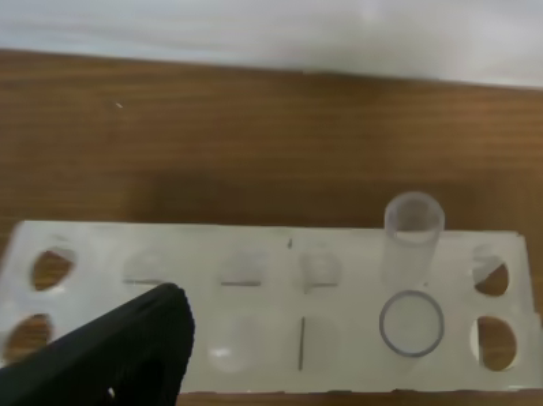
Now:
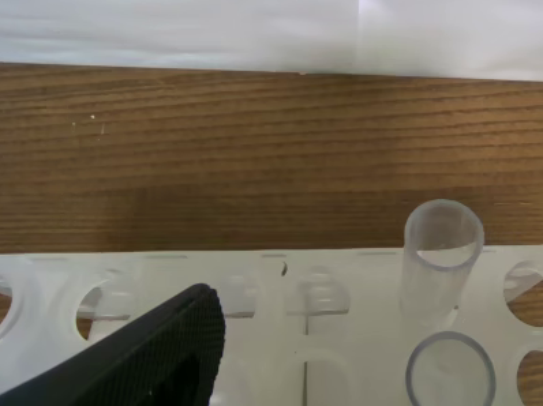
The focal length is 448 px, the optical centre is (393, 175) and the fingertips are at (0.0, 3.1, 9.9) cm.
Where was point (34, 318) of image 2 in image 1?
[91, 274]
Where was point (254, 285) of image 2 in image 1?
[264, 256]
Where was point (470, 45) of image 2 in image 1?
[460, 54]
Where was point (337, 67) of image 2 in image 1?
[339, 67]
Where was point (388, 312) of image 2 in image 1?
[373, 282]
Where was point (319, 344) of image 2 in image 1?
[315, 304]
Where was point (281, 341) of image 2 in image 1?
[284, 300]
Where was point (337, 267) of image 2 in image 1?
[334, 243]
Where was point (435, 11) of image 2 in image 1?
[430, 23]
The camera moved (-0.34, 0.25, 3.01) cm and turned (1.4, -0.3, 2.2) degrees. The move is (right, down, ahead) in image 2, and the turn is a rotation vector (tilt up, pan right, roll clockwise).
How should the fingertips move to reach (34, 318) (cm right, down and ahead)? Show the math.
Same point in image 1: (91, 274)
Lens distortion: small
Without the rotation = (91, 274) rotated by (-1.4, 0.3, -2.2) degrees = (97, 297)
Parallax in x = 97 - 34 = 63 px
Pixels from centre = 97 - 393 = -296 px
Depth = (focal length * move right - pixels from centre * move ahead) / parallax = (448 * (-0.34) - (-296) * 3.01) / 63 = (-152.32 - (-890.96)) / 63 = 738.64 / 63 = 11.7 cm
Right of the camera = (x - centre x) * depth / focal length = (34 - 393) * 11.7 / 448 = -9.4 cm
Down from the camera = (y - centre y) * depth / focal length = (318 - 175) * 11.7 / 448 = 3.7 cm
From the fingertips = (right, down, depth) - fingertips = (-9.4, 3.7, 11.7) - (0.0, 3.1, 9.9) = (-9.4, 0.6, 1.8) cm
If I closed now, would that point be between the fingertips? no
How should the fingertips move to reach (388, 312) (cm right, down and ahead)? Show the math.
Same point in image 1: (373, 282)
Lens distortion: small
Without the rotation = (373, 282) rotated by (-1.4, 0.3, -2.2) degrees = (380, 294)
Parallax in y = 294 - 312 = -18 px
Pixels from centre = 294 - 175 = 119 px
Depth = (focal length * move down - pixels from centre * move ahead) / parallax = (448 * 0.25 - 119 * 3.01) / (-18) = (112 - 358.19) / (-18) = -246.19 / (-18) = 13.7 cm
Right of the camera = (x - centre x) * depth / focal length = (388 - 393) * 13.7 / 448 = -0.2 cm
Down from the camera = (y - centre y) * depth / focal length = (312 - 175) * 13.7 / 448 = 4.2 cm
From the fingertips = (right, down, depth) - fingertips = (-0.2, 4.2, 13.7) - (0.0, 3.1, 9.9) = (-0.2, 1.1, 3.8) cm
If I closed now, would that point be between the fingertips? no
